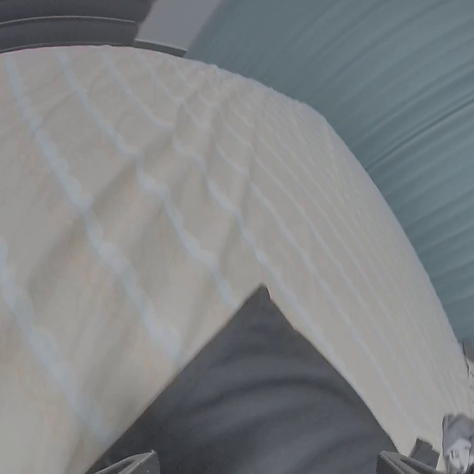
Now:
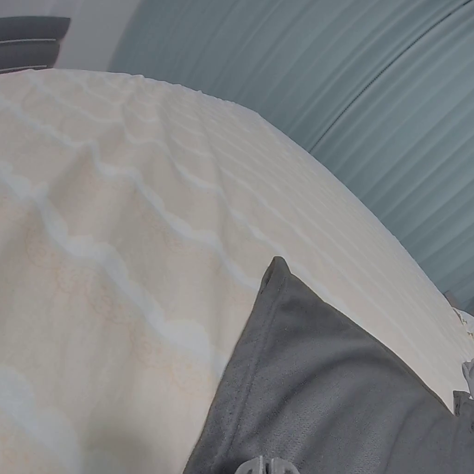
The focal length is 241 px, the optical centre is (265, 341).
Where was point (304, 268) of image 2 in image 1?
[293, 294]
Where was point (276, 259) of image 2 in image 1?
[260, 286]
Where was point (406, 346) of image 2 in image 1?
[375, 384]
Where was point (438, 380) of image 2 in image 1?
[401, 423]
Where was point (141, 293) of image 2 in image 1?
[143, 297]
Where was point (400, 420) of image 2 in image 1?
[330, 445]
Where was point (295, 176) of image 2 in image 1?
[331, 197]
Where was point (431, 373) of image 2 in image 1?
[396, 415]
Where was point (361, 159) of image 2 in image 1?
[416, 187]
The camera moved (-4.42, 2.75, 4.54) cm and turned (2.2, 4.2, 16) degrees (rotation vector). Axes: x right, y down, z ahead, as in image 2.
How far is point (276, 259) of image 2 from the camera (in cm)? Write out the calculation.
Same point in image 1: (260, 286)
Lens distortion: small
Without the rotation = (260, 286) rotated by (-2.2, -4.2, -16) degrees = (229, 301)
Parallax in x = 229 - 276 = -47 px
Pixels from centre = 229 - 265 = -36 px
Depth = (focal length * move right - pixels from centre * move ahead) / parallax = (241 * (-4.42) - (-36) * 4.54) / (-47) = (-1065.22 - (-163.44)) / (-47) = -901.78 / (-47) = 19.2 cm
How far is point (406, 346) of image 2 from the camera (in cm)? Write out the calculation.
Same point in image 1: (375, 384)
Lens distortion: too large to triangulate
Depth by eye ~ 32.5 cm
